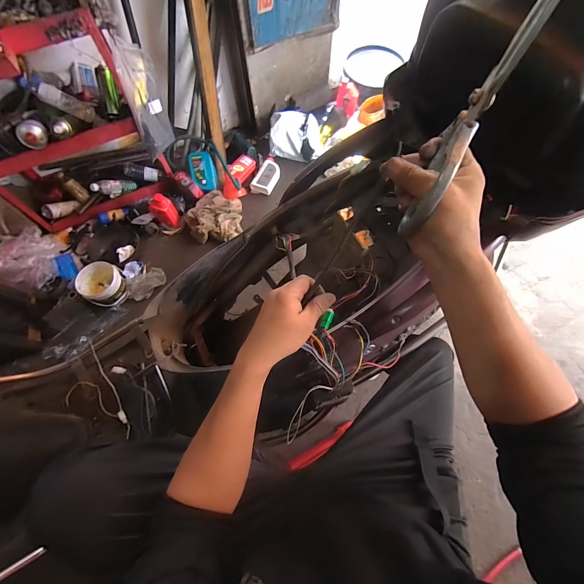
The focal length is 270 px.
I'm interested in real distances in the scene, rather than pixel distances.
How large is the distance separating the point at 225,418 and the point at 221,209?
4.056ft

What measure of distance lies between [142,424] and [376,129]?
938 mm

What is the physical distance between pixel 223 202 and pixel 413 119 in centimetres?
105.6

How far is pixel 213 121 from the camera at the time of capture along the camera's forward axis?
50.63 inches

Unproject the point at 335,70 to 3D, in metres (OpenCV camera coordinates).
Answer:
(0.285, -1.441, 1.787)

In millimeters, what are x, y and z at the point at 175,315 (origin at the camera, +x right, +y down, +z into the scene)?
(-264, 53, 621)

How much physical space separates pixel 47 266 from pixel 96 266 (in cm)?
26.5

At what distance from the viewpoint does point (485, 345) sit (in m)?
0.282

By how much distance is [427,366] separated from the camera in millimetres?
610

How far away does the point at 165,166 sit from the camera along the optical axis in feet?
4.363

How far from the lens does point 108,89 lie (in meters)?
1.079

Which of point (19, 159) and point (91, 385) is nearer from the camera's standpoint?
point (91, 385)

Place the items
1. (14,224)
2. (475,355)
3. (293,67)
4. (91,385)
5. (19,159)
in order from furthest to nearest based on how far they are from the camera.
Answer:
1. (293,67)
2. (14,224)
3. (19,159)
4. (91,385)
5. (475,355)

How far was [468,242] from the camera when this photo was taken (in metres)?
0.259

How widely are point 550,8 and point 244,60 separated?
153.8cm

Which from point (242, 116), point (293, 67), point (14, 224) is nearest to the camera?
point (14, 224)

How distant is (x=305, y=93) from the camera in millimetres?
1555

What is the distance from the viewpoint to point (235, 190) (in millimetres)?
1409

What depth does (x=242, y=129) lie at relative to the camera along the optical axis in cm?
172.8

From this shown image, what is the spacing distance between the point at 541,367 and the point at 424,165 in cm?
23.2

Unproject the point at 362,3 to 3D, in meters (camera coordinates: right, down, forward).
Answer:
(0.394, -1.601, 1.524)

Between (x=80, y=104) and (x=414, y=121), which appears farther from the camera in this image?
(x=80, y=104)

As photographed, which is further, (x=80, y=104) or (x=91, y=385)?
(x=80, y=104)
